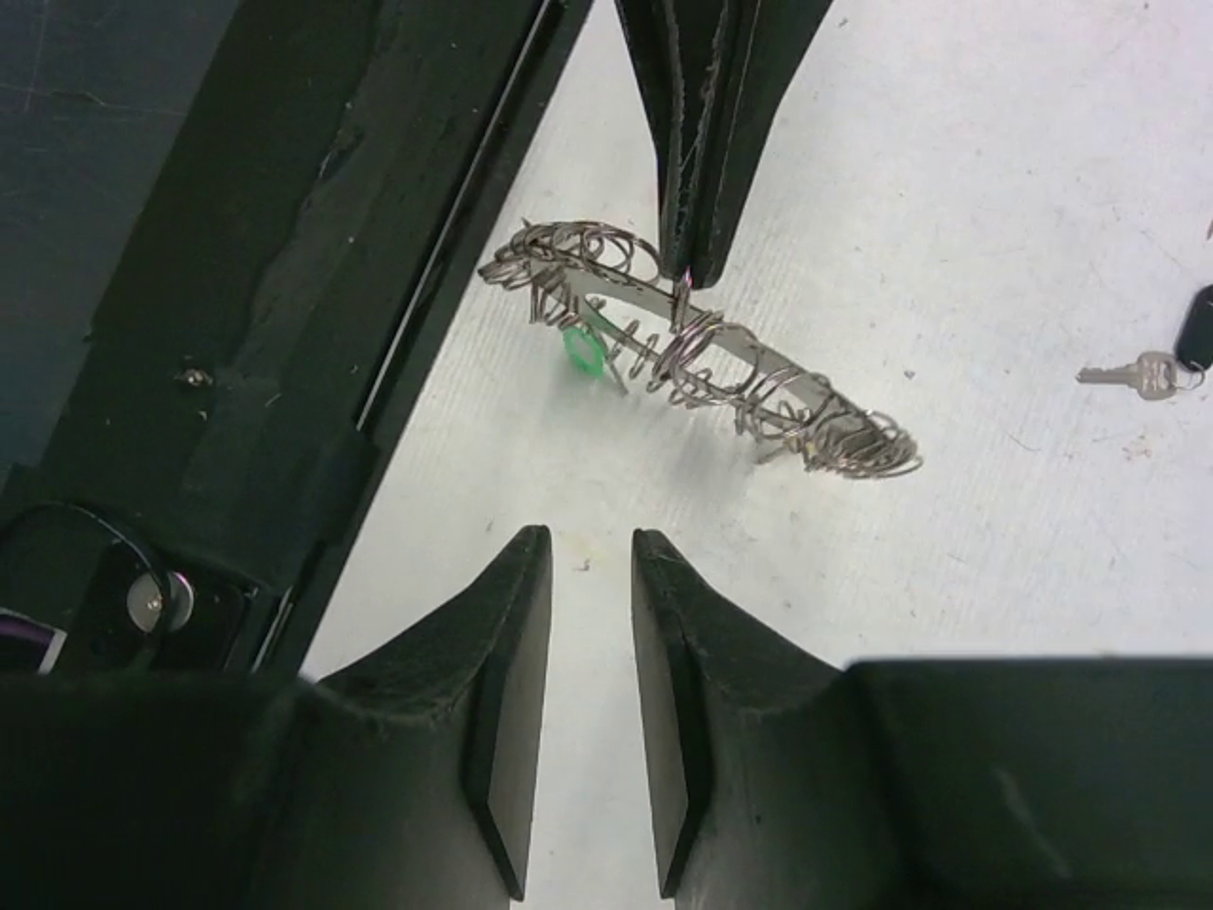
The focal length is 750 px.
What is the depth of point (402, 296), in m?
0.365
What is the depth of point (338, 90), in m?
0.366
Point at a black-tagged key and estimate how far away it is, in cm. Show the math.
Pixel: (1194, 345)
Edge pixels: (1194, 298), (1194, 368)
Size in pixels = 368 - 298 = 70 px
Actual size ≈ 3.7 cm
Distance = focal length × actual size / size in pixels = 750 × 3.7 / 70 = 39.6 cm
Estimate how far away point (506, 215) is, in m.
0.370
